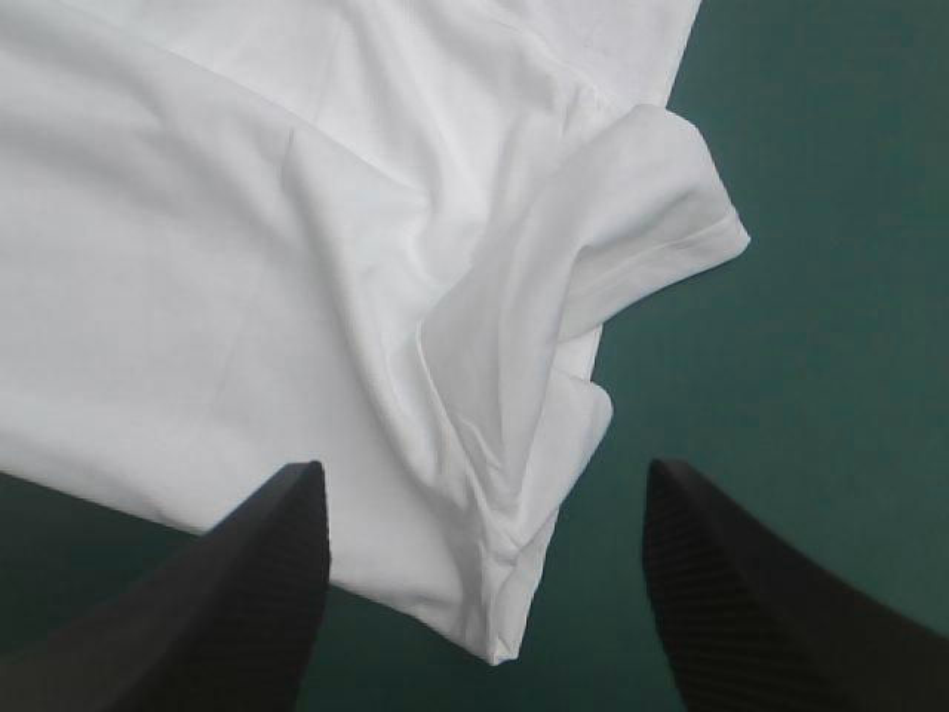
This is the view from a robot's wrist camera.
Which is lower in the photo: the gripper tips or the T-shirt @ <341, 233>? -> The gripper tips.
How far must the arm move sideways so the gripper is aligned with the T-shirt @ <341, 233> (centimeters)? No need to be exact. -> 6 centimeters left.
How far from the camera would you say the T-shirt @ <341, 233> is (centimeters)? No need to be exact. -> 30 centimeters.
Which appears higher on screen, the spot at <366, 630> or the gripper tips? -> The gripper tips.
